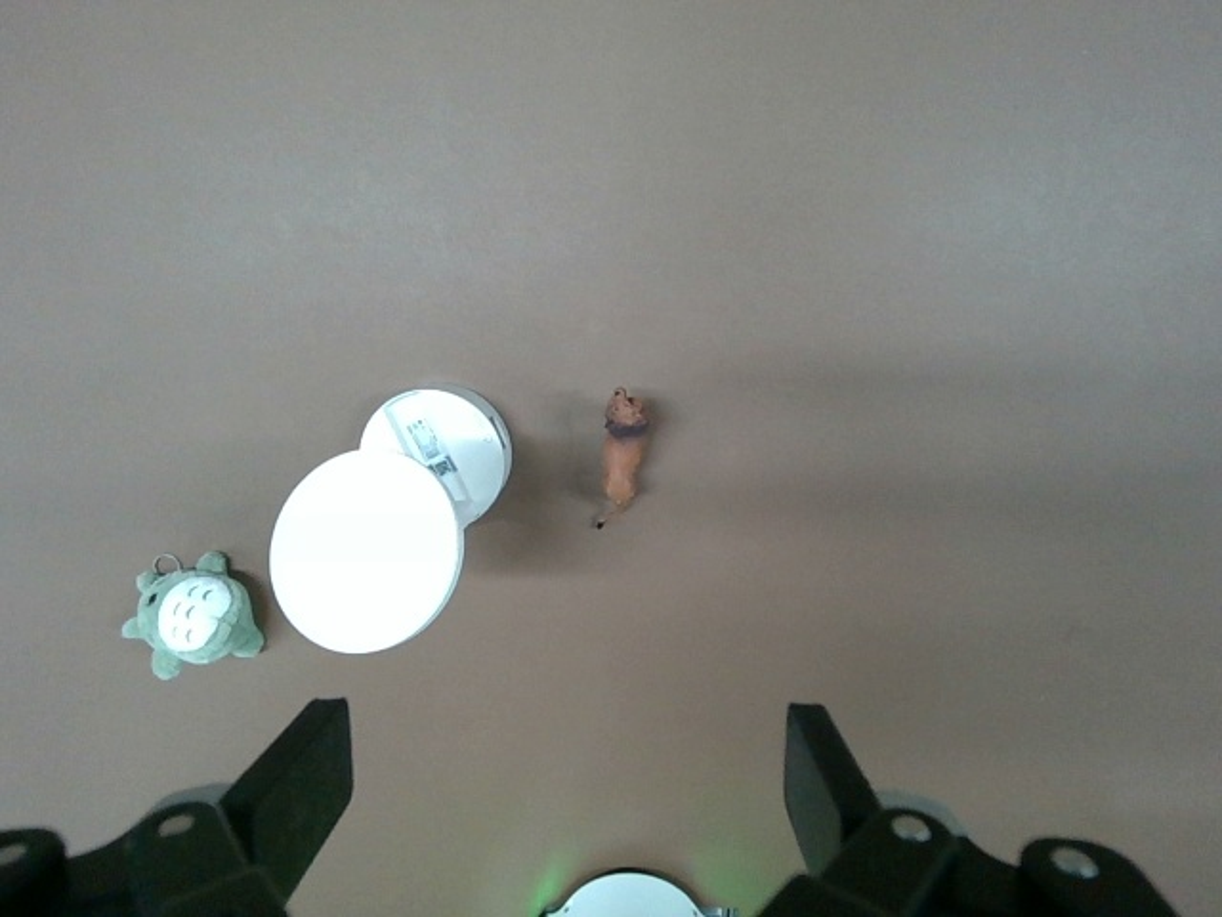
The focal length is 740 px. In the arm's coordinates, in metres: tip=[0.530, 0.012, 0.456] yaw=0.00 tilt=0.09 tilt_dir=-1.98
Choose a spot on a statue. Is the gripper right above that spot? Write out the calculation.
Statue: pixel (621, 457)
Where the gripper would land: (623, 456)
Gap right in the image ≈ -0.001 m
Gap up in the image ≈ -0.001 m
Image right, in the arm's axes = (cos(yaw), sin(yaw)) = (cos(0.00), sin(0.00)) = (1.000, 0.000)
Image up, in the arm's axes = (-sin(yaw), cos(yaw)) = (0.000, 1.000)
Move = gap right × image right + gap up × image up = -0.001 × (1.000, 0.000) + (-0.001) × (0.000, 1.000) = (-0.001, -0.001) m
Goal = tip + move = (0.530, 0.012) + (-0.001, -0.001) = (0.529, 0.011) m
Distance to move = √((-0.001)² + (-0.001)²) = 0.001 m
Lined up (within 0.02 m)? 0.001 < 0.02, so yes
